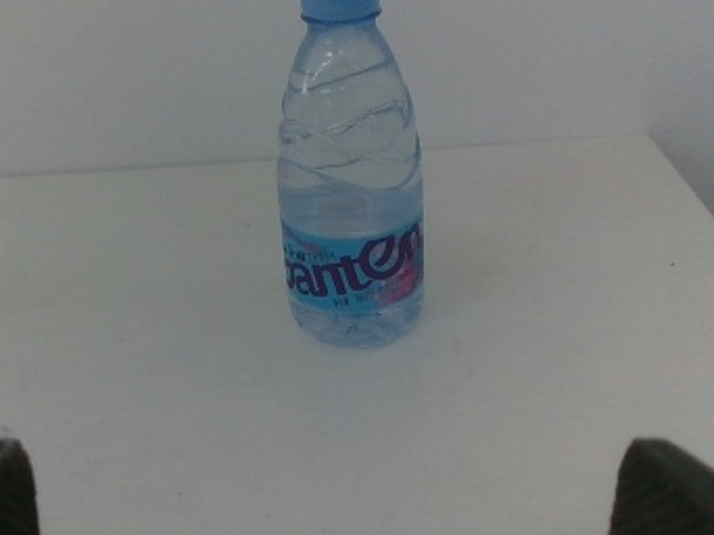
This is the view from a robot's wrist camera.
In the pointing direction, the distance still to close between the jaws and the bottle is twenty-eight centimetres.
